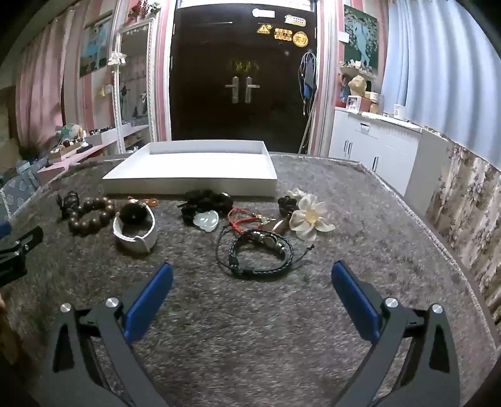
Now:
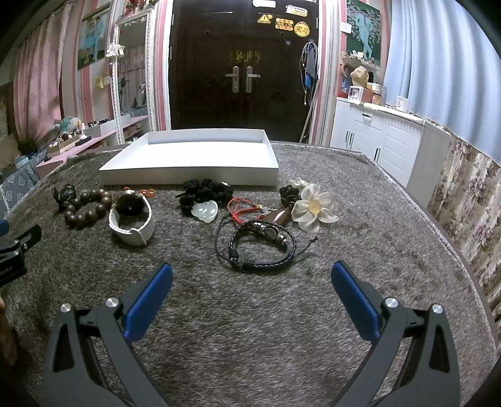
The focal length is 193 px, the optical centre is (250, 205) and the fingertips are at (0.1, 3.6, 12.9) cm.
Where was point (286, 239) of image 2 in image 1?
[284, 248]
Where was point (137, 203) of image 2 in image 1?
[141, 212]
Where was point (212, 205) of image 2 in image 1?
[213, 215]
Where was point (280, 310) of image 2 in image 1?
[278, 314]
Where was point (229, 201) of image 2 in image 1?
[229, 211]
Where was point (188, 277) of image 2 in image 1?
[190, 283]
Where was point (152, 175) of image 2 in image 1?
[153, 185]
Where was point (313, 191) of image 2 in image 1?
[310, 201]
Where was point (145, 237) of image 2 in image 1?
[148, 244]
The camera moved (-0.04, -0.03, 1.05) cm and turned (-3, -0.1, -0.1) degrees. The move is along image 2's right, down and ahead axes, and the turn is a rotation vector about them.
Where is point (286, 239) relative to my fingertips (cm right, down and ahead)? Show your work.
Same point in image 1: (284, 248)
Lens distortion: small
Without the rotation = (284, 248) rotated by (3, 0.1, 0.1) degrees = (284, 238)
Disparity in x = 284 − 286 = -2 px, too small to triangulate
Depth by eye ≈ 20.1 cm
Right of the camera = (x − centre x) × depth / focal length = (286 − 250) × 20.1 / 193 = 3.7 cm
Down from the camera = (y − centre y) × depth / focal length = (239 − 205) × 20.1 / 193 = 3.5 cm
Offset = (right, down, depth) − fingertips = (3.7, 3.5, 20.1) − (0.1, 3.6, 12.9) = (3.6, -0.1, 7.2) cm
If I closed now, would that point be between the fingertips? no
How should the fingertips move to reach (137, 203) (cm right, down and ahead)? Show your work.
Same point in image 1: (141, 212)
Lens distortion: too large to triangulate
Depth by eye ≈ 22.5 cm
Right of the camera ≈ -15.0 cm
Down from the camera ≈ -0.3 cm
Offset = (right, down, depth) − fingertips = (-15.0, -0.3, 22.5) − (0.1, 3.6, 12.9) = (-15.1, -3.9, 9.6) cm
If I closed now, would that point be between the fingertips? no
